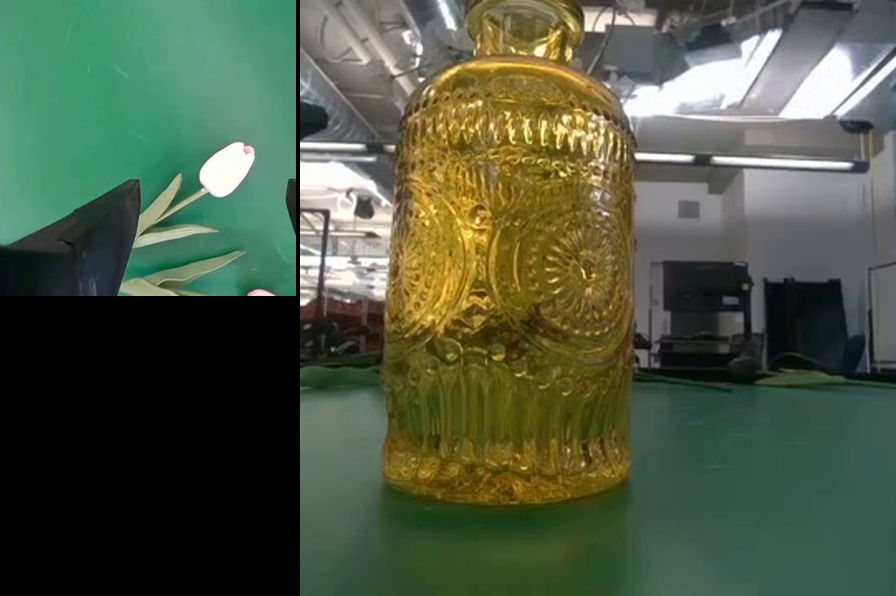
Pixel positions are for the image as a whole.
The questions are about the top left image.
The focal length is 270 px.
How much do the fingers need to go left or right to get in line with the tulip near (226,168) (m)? right: 0.020 metres
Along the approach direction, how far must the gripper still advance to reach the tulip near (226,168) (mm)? 100 millimetres
